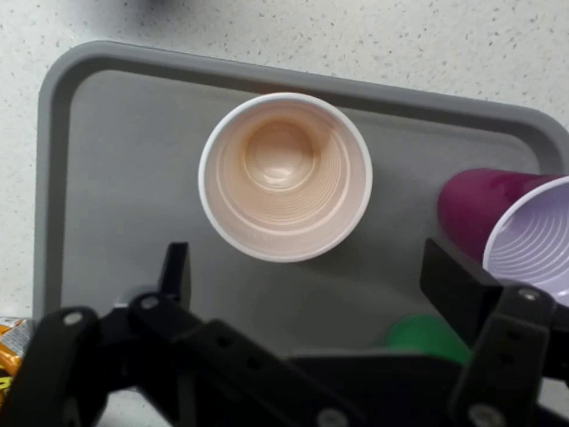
Prompt: Judging by the image, how wide do you think the orange cup at (x=287, y=189) is? Tell me briefly.
Response: Around 3.6 inches, I'd say.

Prompt: What is the direct line distance between the tray at (x=125, y=165) and the orange cup at (x=287, y=189)? Tell me briefly.
Response: 5.3 inches

Prompt: Could you estimate how far the tray at (x=125, y=165) is from the camera? Tell me briefly.
Response: I'd estimate 14.3 inches.

